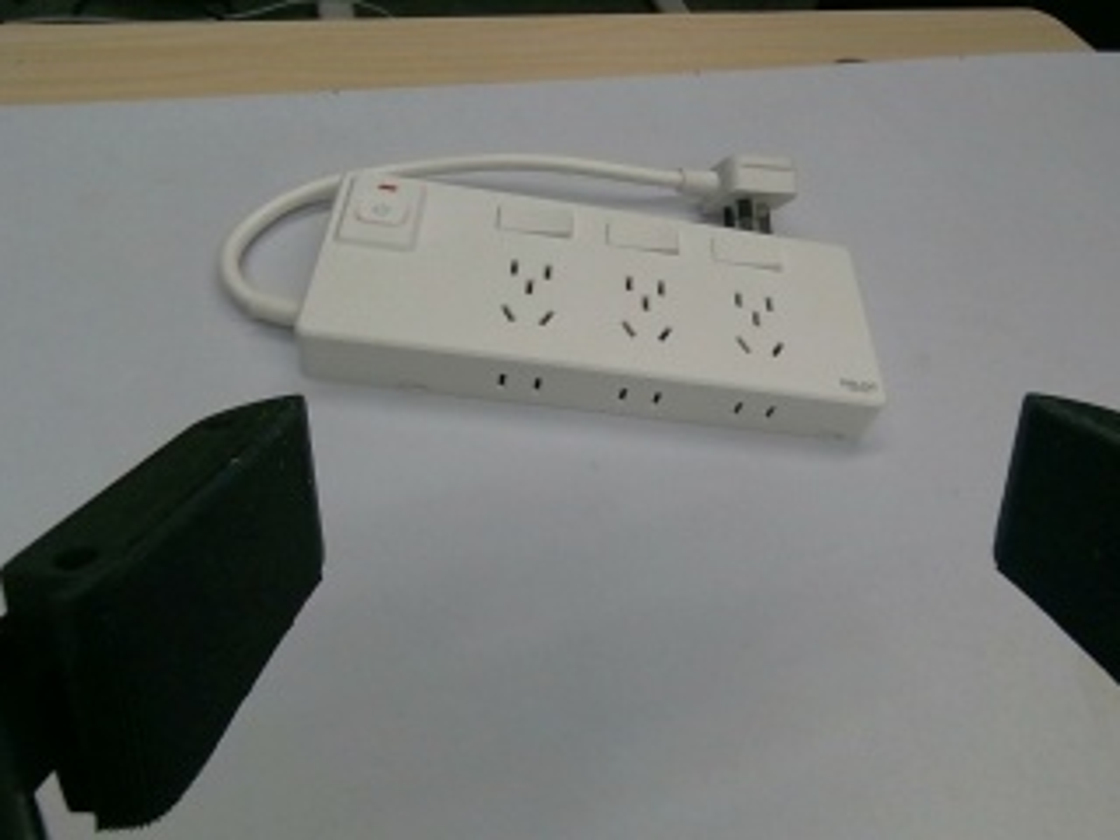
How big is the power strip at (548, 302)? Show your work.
Physical span ~ 20.6 cm
Edges: (317, 270), (868, 348)
Apparent span = sqrt((868 - 317)**2 + (348 - 270)**2) = 556 px
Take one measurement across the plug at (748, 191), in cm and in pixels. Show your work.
Physical span ~ 3.4 cm
Edges: (718, 187), (791, 198)
Apparent span = sqrt((791 - 718)**2 + (198 - 187)**2) = 74 px
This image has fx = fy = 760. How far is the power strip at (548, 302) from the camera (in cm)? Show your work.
Distance = focal length * physical span / apparent span = 760 * 20.6 / 556 = 28.2 cm
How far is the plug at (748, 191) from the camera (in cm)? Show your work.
Distance = focal length * physical span / apparent span = 760 * 3.4 / 74 = 34.9 cm
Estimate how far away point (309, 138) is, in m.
0.341
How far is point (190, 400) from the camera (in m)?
0.255
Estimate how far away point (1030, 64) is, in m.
0.521
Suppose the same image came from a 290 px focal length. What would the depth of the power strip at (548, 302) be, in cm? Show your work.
Distance = focal length * physical span / apparent span = 290 * 20.6 / 556 = 10.7 cm
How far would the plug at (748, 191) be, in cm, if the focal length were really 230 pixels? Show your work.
Distance = focal length * physical span / apparent span = 230 * 3.4 / 74 = 10.6 cm
